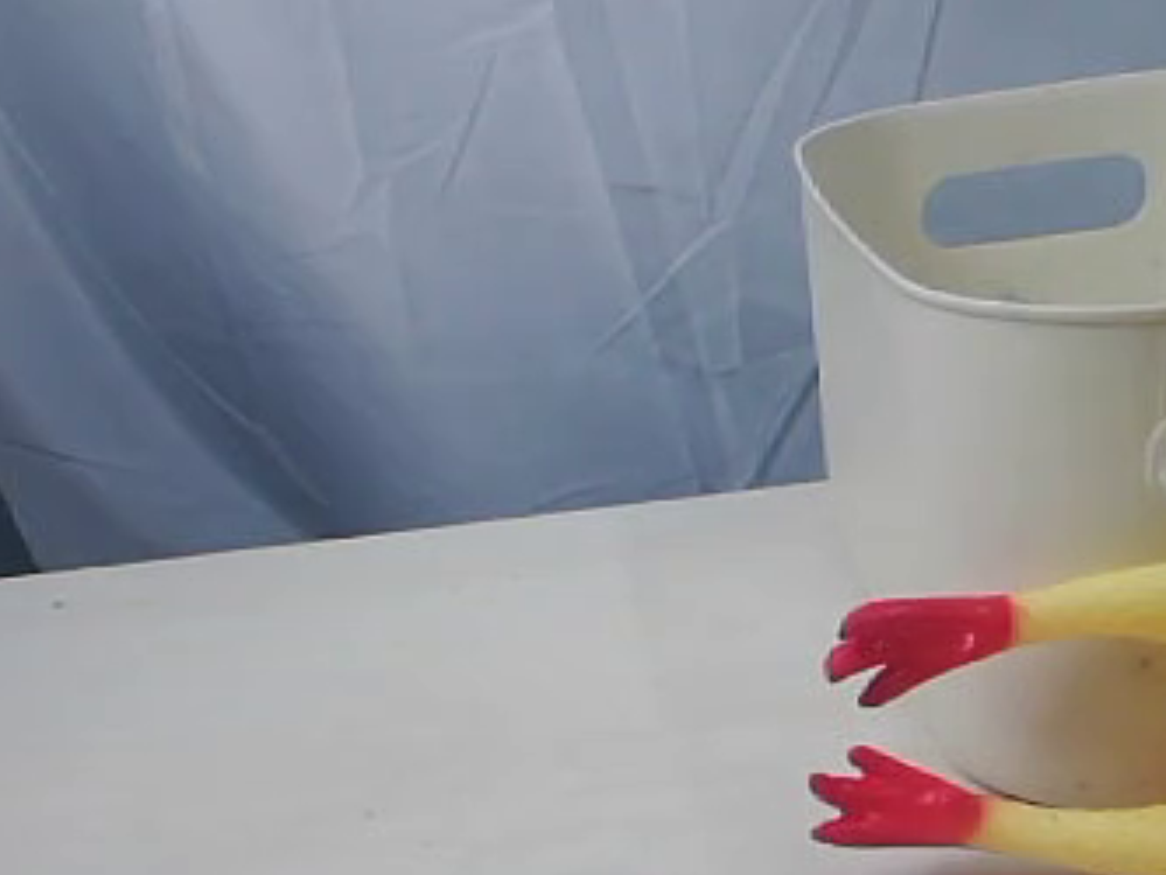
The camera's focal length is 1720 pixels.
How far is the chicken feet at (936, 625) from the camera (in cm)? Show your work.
Actual size ~ 4.5 cm
Opposite edges: (826, 675), (1005, 595)
Apparent size = sqrt((1005 - 826)**2 + (675 - 595)**2) = 196 px
Distance from the camera = focal length * actual size / apparent size = 1720 * 4.5 / 196 = 39.5 cm
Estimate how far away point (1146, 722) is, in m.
0.439
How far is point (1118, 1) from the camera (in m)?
0.724
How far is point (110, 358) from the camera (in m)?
0.935
